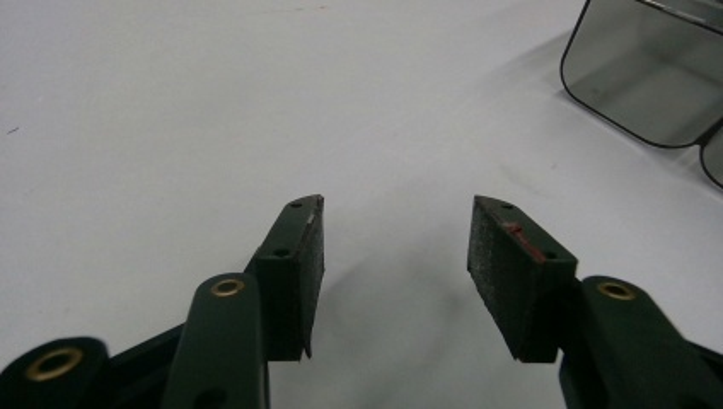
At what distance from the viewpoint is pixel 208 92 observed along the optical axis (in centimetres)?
21.0

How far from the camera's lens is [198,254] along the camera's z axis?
0.474ft

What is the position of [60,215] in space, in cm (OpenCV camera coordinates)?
(-12.1, 0.5, 14.7)

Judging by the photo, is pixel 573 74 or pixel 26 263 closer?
pixel 26 263

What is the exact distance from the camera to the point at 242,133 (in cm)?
19.2

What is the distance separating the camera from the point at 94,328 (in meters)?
0.121

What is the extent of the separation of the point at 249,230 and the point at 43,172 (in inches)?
3.76

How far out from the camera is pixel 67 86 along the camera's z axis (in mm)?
200

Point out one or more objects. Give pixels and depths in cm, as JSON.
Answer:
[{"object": "box", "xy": [648, 77], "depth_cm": 20.2}]

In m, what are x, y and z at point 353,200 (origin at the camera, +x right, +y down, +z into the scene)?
(-0.003, -0.002, 0.172)

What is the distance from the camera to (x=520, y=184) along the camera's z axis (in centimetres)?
18.5

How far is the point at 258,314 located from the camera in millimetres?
62

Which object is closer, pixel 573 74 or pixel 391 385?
pixel 391 385

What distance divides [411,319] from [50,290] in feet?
0.423

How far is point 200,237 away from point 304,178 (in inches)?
2.12

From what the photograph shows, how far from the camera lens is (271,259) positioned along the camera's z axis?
7.3 cm

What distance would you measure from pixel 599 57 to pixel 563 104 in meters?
0.031
